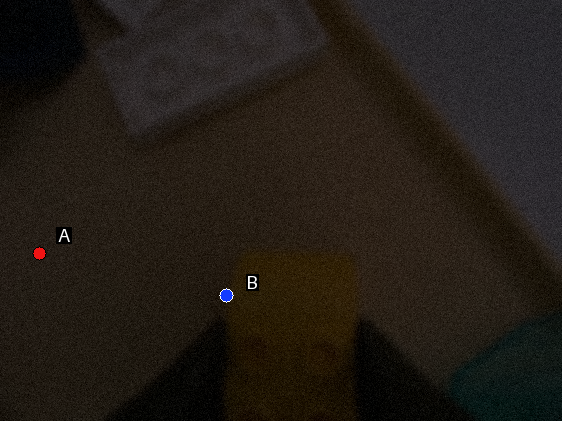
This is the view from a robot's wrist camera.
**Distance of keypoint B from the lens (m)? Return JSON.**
{"answer_m": 0.106}

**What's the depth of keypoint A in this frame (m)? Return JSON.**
{"answer_m": 0.113}

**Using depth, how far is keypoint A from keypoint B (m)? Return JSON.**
{"answer_m": 0.065}

